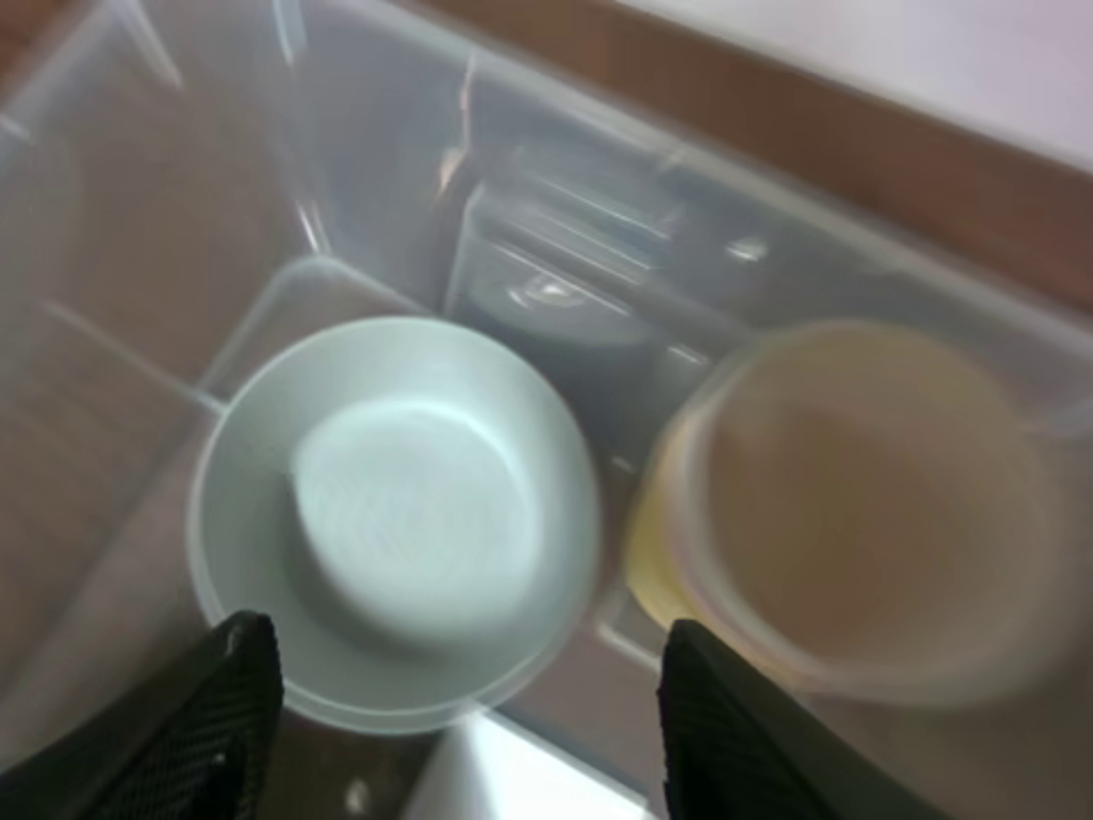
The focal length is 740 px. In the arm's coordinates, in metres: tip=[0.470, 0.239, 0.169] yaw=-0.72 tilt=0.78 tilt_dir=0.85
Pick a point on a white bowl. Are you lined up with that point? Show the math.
White bowl: at (392, 515)
Where the gripper would land if lowered vertically: (464, 679)
Offset right in the image ≈ -0.026 m
Offset up in the image ≈ 0.056 m
Image right, in the arm's axes = (cos(yaw), sin(yaw)) = (cos(-0.72), sin(-0.72)) = (0.752, -0.659)
Image up, in the arm's axes = (-sin(yaw), cos(yaw)) = (0.659, 0.752)
Move = offset right × image right + offset up × image up = -0.026 × (0.752, -0.659) + 0.056 × (0.659, 0.752) = (0.017, 0.059) m
Target = tip + move = (0.470, 0.239) + (0.017, 0.059) = (0.487, 0.298) m
Distance to move = √(0.017² + 0.059²) = 0.061 m
Lined up (within 0.02 m)? 0.061 ≥ 0.02, so no
